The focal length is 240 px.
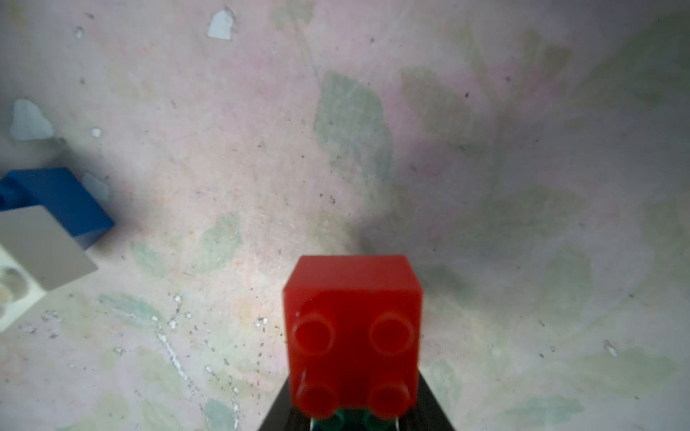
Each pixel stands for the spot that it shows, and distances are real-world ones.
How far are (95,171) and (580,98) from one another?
215 mm

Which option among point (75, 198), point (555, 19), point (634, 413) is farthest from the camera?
point (634, 413)

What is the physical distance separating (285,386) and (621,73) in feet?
0.53

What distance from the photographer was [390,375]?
0.204 ft

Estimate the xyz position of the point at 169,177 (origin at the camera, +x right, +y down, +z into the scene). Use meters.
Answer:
(-0.084, -0.019, 0.114)

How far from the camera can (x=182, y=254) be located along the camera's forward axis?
12.4 centimetres

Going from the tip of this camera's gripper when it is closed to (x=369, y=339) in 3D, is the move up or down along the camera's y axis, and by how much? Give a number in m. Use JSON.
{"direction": "up", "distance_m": 0.023}

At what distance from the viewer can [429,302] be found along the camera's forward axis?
12.3 centimetres

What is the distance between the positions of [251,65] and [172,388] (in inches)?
6.90

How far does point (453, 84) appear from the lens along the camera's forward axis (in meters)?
0.10

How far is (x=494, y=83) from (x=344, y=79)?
2.35 inches

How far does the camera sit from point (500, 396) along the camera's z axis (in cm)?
13.5

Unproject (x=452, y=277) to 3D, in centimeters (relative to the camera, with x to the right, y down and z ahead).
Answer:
(5.1, 2.5, 11.8)

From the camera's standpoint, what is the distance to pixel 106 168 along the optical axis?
11.5cm

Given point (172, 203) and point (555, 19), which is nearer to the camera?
point (555, 19)

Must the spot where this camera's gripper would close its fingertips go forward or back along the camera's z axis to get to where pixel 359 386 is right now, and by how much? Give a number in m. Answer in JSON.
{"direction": "back", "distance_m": 0.031}

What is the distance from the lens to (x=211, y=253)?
0.12m

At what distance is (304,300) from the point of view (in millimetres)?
60

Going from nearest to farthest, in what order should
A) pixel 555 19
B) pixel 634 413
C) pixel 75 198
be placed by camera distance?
pixel 555 19, pixel 75 198, pixel 634 413

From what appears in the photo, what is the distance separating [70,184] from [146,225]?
35mm

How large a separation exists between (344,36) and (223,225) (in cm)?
9.5

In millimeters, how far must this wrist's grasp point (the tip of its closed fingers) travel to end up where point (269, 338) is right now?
59

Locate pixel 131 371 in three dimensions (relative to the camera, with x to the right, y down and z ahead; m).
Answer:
(-0.130, 0.084, 0.146)

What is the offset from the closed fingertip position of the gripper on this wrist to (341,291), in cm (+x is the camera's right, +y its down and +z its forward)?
(-0.2, -3.5, -3.6)

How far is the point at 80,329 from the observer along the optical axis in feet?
0.46
